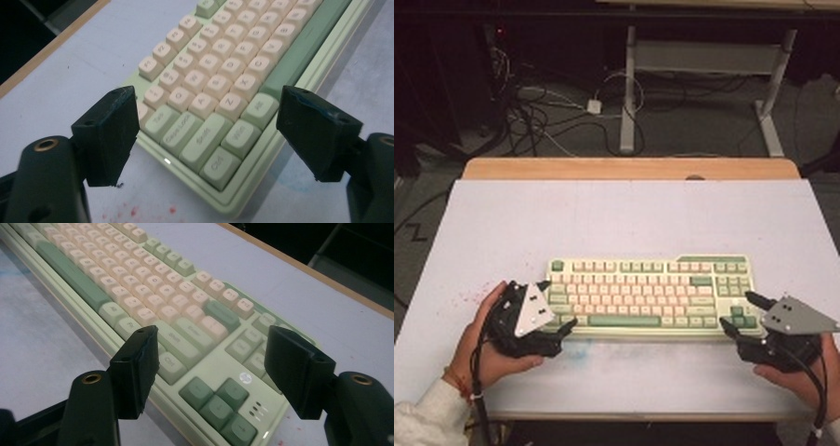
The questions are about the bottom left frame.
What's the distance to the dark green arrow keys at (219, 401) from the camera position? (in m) Around 0.138 metres.
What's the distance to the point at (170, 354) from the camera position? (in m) Around 0.155 metres.
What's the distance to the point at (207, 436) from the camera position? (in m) Around 0.129 metres.
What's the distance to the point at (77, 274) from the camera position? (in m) Around 0.194 metres.
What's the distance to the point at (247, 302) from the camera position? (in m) Around 0.207 metres.
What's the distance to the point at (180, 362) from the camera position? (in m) Around 0.154 metres.
